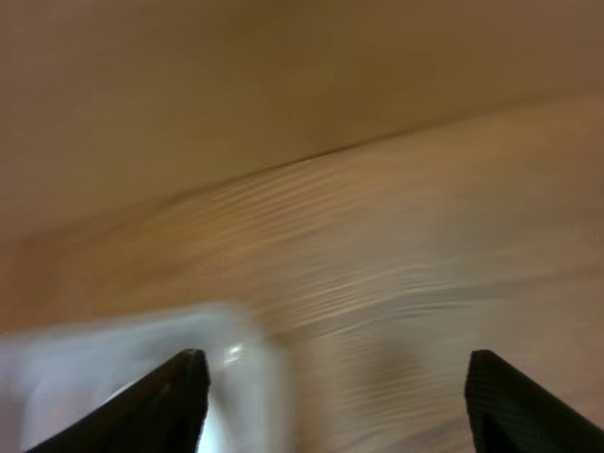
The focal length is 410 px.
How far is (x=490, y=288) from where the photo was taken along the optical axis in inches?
13.39

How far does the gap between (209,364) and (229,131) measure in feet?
0.685

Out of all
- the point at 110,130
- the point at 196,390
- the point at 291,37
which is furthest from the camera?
the point at 110,130

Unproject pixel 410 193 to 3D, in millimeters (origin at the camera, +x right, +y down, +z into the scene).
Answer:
(103, -32, 380)

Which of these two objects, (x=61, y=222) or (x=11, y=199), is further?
(x=61, y=222)

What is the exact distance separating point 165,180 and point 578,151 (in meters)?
0.389

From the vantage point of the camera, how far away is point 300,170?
41.4 centimetres

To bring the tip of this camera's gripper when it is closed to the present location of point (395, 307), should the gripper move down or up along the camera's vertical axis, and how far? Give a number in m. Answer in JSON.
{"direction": "down", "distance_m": 0.037}

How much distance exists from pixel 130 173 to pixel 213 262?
11.1 centimetres

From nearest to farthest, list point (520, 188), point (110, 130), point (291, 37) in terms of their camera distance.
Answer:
1. point (291, 37)
2. point (110, 130)
3. point (520, 188)

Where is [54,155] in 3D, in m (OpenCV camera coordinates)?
(-0.195, -0.056, 0.335)

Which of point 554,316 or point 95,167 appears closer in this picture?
point 554,316

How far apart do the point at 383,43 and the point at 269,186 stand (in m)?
0.182

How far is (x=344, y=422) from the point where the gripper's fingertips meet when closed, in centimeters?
27.6

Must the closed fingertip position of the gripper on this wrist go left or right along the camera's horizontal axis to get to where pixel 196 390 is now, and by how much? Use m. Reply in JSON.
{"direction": "left", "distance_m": 0.030}

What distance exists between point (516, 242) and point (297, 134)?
0.217m

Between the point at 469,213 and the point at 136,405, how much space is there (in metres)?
0.347

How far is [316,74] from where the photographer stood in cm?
30.3

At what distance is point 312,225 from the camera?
393 mm

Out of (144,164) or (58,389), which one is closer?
(144,164)

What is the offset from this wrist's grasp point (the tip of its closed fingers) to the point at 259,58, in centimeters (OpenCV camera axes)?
(-3.5, -14.8, 18.4)

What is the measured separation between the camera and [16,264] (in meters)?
0.457

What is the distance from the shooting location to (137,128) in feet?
1.062

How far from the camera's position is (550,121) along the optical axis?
369 mm

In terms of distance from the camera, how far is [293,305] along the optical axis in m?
0.375

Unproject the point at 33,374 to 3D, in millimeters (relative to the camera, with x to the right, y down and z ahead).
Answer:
(-262, 145, 415)

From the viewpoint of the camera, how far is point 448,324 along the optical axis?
1.116 ft
